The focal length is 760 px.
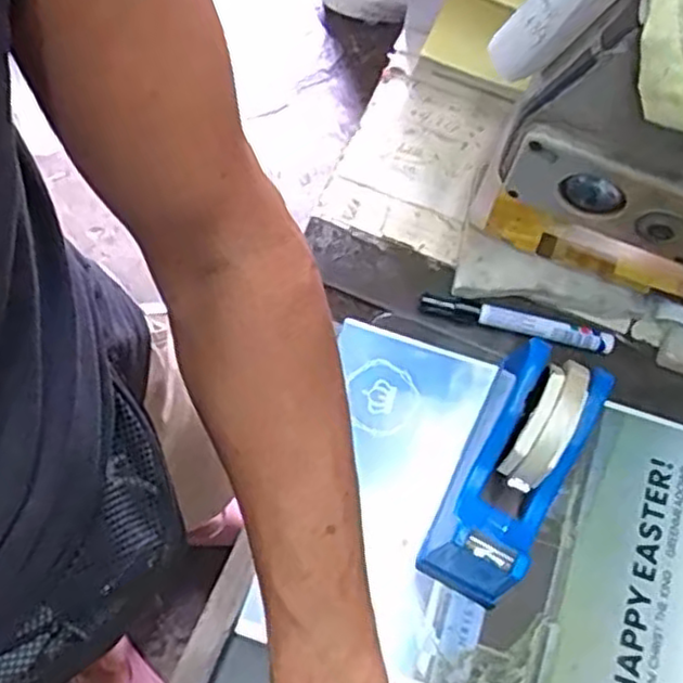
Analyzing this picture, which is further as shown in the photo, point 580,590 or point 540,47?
point 580,590

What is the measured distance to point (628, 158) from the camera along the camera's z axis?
414mm

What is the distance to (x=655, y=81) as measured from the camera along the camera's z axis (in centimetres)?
34.9

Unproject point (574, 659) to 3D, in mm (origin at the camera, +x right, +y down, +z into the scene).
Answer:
(150, 205, 492)

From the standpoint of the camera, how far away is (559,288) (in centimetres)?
57.8

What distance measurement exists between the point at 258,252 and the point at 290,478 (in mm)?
107

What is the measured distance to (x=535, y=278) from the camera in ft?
1.890

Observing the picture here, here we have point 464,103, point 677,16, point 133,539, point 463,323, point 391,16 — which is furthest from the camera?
point 391,16

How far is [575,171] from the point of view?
438 mm

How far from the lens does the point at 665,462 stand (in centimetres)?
53.9

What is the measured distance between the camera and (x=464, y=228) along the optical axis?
23.46 inches

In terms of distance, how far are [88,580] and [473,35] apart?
1.488 feet

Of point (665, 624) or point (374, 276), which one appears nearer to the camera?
point (665, 624)

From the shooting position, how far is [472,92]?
0.656 meters

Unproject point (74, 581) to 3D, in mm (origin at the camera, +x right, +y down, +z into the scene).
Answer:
(-153, 138, 435)

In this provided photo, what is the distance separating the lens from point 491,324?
57.1cm

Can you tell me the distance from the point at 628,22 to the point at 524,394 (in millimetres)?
222

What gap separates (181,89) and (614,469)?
1.348 feet

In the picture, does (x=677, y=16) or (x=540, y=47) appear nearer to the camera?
(x=677, y=16)

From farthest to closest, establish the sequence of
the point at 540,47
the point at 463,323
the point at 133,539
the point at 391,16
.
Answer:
the point at 391,16, the point at 463,323, the point at 133,539, the point at 540,47

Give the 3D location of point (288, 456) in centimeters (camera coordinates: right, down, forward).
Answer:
(-2.5, 5.4, 35.4)

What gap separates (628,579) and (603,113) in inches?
12.09

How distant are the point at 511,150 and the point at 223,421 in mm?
244
